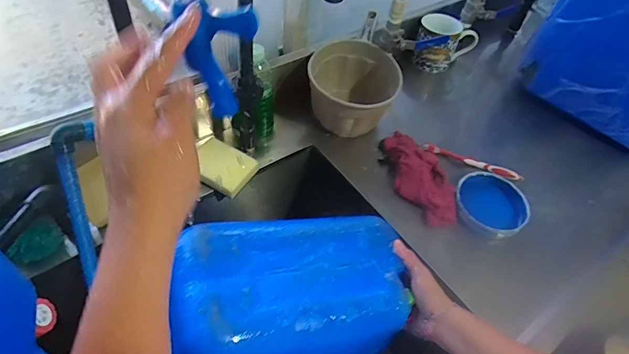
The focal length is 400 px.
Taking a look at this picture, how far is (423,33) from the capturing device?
0.892 m

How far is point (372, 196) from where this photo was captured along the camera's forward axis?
2.285ft

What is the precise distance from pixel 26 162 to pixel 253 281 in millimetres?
379

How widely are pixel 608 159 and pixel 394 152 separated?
1.643ft

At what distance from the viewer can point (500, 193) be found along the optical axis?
2.345 feet

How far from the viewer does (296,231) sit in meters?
0.533

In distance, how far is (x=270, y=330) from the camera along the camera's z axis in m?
0.429

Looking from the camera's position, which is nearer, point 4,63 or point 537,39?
point 4,63

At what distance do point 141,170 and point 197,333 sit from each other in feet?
0.773

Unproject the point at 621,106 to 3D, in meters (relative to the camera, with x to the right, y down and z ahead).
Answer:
(0.596, -0.138, 0.788)

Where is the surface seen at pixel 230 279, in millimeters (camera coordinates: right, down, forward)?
(-92, 112, 442)

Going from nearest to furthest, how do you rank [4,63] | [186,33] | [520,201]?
[186,33] → [4,63] → [520,201]

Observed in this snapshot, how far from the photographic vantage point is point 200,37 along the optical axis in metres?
0.287

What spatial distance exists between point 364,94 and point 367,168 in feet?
0.631

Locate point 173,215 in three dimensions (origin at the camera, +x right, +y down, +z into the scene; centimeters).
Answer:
(-8.6, 2.4, 24.8)

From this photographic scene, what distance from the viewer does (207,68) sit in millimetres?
300

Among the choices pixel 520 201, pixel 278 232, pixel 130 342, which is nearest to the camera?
pixel 130 342

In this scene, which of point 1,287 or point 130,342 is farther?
point 1,287

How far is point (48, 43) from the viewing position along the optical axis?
62.6 cm

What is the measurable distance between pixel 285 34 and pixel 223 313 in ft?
2.009

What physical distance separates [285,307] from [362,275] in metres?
0.119

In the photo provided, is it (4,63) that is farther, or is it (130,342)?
(4,63)

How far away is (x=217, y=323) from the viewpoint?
0.410m
